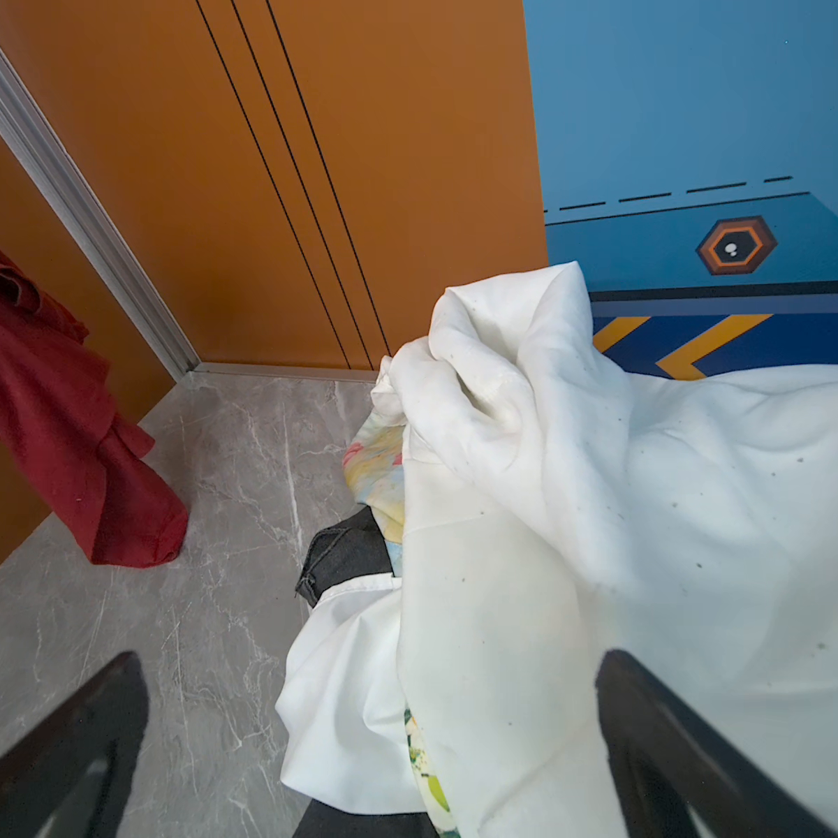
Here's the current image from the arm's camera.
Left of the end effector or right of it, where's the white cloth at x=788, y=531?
Hmm, right.
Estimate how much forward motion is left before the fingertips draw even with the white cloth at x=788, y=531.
9.0 cm in the pointing direction.
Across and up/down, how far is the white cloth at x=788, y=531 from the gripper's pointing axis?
Shift 17.6 cm right and 4.4 cm down.
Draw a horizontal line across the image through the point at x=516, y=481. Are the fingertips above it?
No.
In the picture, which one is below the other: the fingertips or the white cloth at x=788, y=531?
The fingertips appear below the white cloth at x=788, y=531 in the picture.
